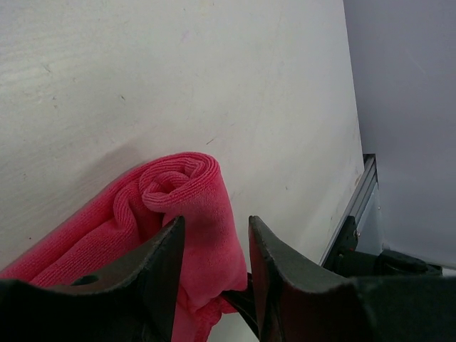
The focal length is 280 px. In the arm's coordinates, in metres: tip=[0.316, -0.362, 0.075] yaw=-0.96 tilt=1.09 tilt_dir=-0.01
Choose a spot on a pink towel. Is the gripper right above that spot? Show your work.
Pink towel: at (182, 184)
Where the gripper would land: (203, 216)
Error right in the image ≈ -0.005 m
Error up in the image ≈ 0.018 m
Image right, in the arm's axes = (cos(yaw), sin(yaw)) = (cos(-0.96), sin(-0.96)) = (0.574, -0.819)
Image up, in the arm's axes = (-sin(yaw), cos(yaw)) = (0.819, 0.574)
Move = error right * image right + error up * image up = -0.005 * (0.574, -0.819) + 0.018 * (0.819, 0.574) = (0.012, 0.014) m
New position = tip + move = (0.316, -0.362) + (0.012, 0.014) = (0.328, -0.348) m
Distance to move = sqrt(0.012^2 + 0.014^2) = 0.018 m
Lined up (within 0.02 m)? 0.018 < 0.02, so yes
